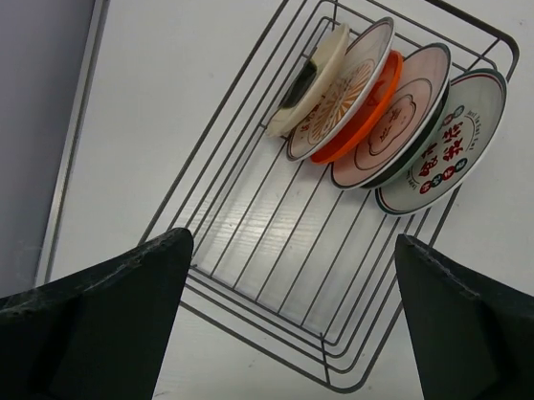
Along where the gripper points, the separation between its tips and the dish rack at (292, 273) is fourteen centimetres.
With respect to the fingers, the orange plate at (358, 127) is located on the right.
